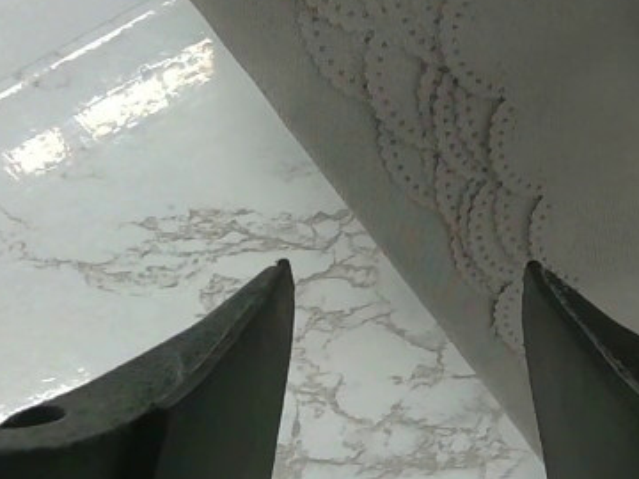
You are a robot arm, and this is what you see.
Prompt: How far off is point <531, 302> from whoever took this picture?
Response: around 5.3 inches

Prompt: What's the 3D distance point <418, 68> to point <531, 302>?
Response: around 2.6 inches

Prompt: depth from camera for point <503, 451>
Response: around 10.0 inches

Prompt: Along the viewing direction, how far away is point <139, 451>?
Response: around 2.8 inches

